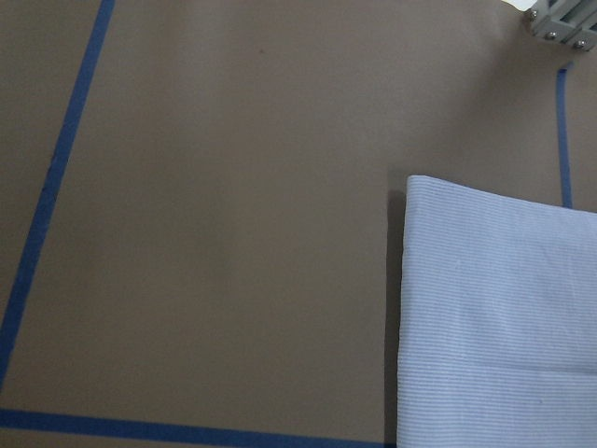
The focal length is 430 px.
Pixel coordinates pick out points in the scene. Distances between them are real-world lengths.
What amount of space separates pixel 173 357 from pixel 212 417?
44 millimetres

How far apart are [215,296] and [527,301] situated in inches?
9.22

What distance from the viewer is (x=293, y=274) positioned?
300 mm

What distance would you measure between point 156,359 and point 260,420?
0.075 m

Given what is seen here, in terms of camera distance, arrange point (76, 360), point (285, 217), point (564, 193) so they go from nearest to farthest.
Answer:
point (76, 360) < point (285, 217) < point (564, 193)

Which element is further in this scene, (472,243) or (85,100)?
(472,243)

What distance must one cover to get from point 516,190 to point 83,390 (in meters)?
0.350

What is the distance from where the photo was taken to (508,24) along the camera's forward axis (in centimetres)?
41.3

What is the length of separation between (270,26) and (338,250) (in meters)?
0.193

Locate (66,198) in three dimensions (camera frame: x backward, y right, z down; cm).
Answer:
(-28.3, -15.1, -1.8)

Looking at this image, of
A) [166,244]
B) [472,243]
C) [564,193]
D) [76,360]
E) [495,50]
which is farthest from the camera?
[495,50]

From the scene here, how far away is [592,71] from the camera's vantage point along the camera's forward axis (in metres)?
0.421

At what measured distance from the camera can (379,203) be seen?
0.330 metres

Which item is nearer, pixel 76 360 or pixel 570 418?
pixel 76 360

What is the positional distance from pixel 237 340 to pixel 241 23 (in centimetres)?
24.7

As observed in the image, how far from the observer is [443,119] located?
36.6 cm

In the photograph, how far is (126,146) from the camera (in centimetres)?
30.1

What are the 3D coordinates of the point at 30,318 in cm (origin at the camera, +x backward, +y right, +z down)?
(-25.9, -16.1, 5.5)

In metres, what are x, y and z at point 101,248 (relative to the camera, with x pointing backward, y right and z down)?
(-0.279, -0.127, 0.014)

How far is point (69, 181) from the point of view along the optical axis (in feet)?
0.939

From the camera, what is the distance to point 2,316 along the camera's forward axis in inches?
10.09

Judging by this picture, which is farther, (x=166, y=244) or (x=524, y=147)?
(x=524, y=147)

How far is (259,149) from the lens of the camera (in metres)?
0.322
